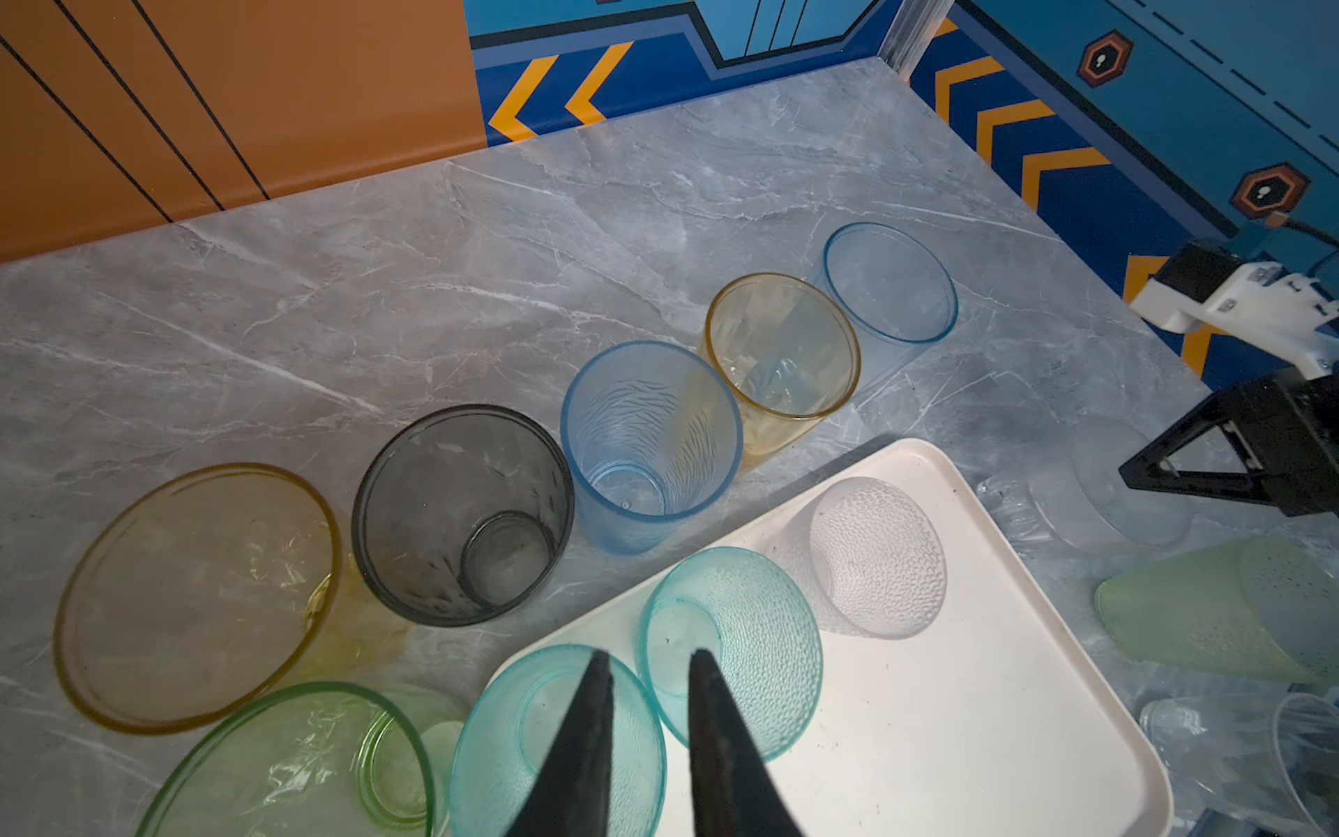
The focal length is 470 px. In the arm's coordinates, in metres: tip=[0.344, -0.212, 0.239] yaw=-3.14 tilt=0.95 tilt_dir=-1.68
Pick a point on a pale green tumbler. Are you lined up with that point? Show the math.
Pale green tumbler: at (1192, 605)
Spot straight below the gripper: (594, 675)
Error right in the image ≈ 0.368 m
Error up in the image ≈ 0.033 m
Image right, in the arm's axes = (cos(yaw), sin(yaw)) = (cos(-3.14), sin(-3.14)) = (-1.000, -0.002)
Image up, in the arm's axes = (-sin(yaw), cos(yaw)) = (0.002, -1.000)
Move = error right × image right + error up × image up = 0.368 × (-1.000, -0.002) + 0.033 × (0.002, -1.000) = (-0.368, -0.034) m
Goal = tip + move = (0.344, -0.212) + (-0.368, -0.034) = (-0.024, -0.246) m
Length of the move = √((-0.368)² + (-0.034)²) = 0.370 m
Lined up (within 0.02 m)? 0.370 ≥ 0.02, so no
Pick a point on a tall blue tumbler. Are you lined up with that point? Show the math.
Tall blue tumbler: at (676, 413)
Spot straight below the gripper: (594, 675)
Error right in the image ≈ 0.033 m
Error up in the image ≈ 0.117 m
Image right, in the arm's axes = (cos(yaw), sin(yaw)) = (cos(-3.14), sin(-3.14)) = (-1.000, -0.002)
Image up, in the arm's axes = (-sin(yaw), cos(yaw)) = (0.002, -1.000)
Move = error right × image right + error up × image up = 0.033 × (-1.000, -0.002) + 0.117 × (0.002, -1.000) = (-0.033, -0.117) m
Goal = tip + move = (0.344, -0.212) + (-0.033, -0.117) = (0.311, -0.329) m
Length of the move = √((-0.033)² + (-0.117)²) = 0.122 m
Lined up (within 0.02 m)? 0.122 ≥ 0.02, so no
